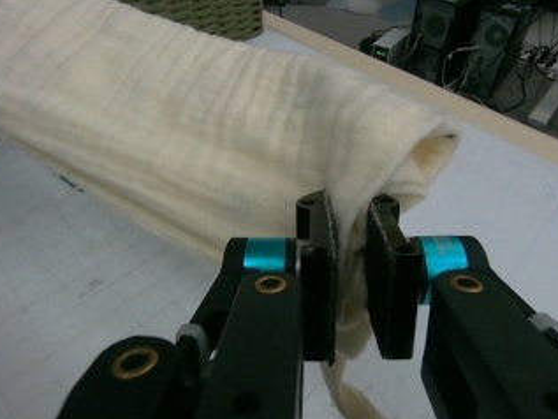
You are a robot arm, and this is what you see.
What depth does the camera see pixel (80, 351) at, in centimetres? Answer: about 22.4 cm
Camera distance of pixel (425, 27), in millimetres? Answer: about 1494 mm
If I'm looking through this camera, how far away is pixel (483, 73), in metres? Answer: about 1.517 m
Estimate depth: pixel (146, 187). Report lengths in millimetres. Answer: about 141 mm
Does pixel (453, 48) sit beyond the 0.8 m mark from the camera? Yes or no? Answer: yes
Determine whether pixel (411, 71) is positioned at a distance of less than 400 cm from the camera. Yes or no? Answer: yes
